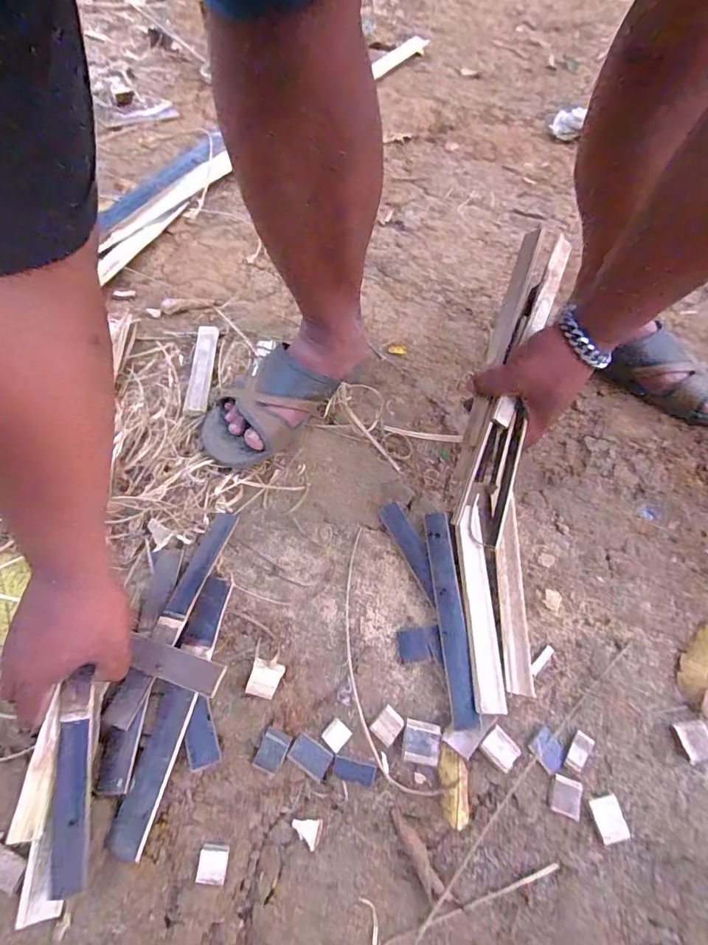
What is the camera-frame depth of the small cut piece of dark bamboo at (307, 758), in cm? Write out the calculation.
Edge pixels: (292, 743), (328, 769)
Real size across the line of sight: about 3.8 cm
Size in pixels = sqrt((328 - 292)^2 + (769 - 743)^2) = 44 px
Focal length: about 470 px
Distance = focal length * real size / size in pixels = 470 * 3.8 / 44 = 40.6 cm
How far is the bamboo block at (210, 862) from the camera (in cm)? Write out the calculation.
Edge pixels: (216, 844), (209, 885)
Real size across the line of sight: about 3.2 cm
Size in pixels = sqrt((216 - 209)^2 + (885 - 844)^2) = 42 px
Distance = focal length * real size / size in pixels = 470 * 3.2 / 42 = 35.8 cm
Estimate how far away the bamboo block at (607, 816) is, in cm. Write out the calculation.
Edge pixels: (600, 796), (618, 843)
Real size across the line of sight: about 4.2 cm
Size in pixels = sqrt((618 - 600)^2 + (843 - 796)^2) = 50 px
Distance = focal length * real size / size in pixels = 470 * 4.2 / 50 = 39.5 cm
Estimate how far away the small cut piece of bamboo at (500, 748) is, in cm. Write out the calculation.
Edge pixels: (486, 735), (514, 763)
Real size across the line of sight: about 3.5 cm
Size in pixels = sqrt((514 - 486)^2 + (763 - 735)^2) = 40 px
Distance = focal length * real size / size in pixels = 470 * 3.5 / 40 = 41.1 cm
